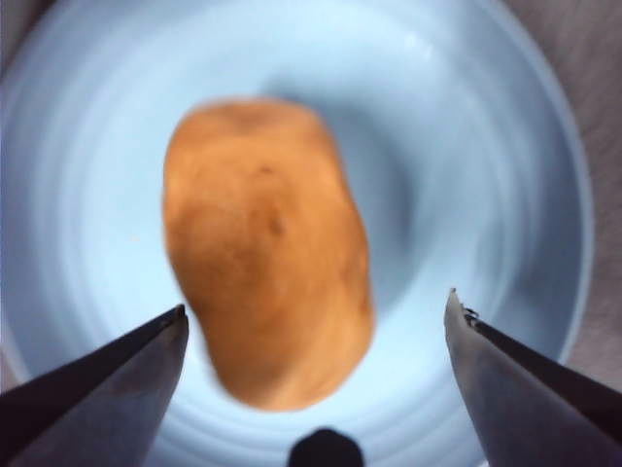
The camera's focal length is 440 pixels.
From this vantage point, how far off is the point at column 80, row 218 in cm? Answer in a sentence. Measured from the camera, the point at column 80, row 218 is 16.5 cm away.
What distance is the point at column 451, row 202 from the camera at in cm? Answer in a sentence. Measured from the camera, the point at column 451, row 202 is 15.7 cm away.
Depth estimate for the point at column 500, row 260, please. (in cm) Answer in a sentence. Relative to the camera, the point at column 500, row 260 sits at a depth of 15.5 cm.
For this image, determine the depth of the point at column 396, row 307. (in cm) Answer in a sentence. Along the camera's viewing axis, the point at column 396, row 307 is 16.3 cm out.
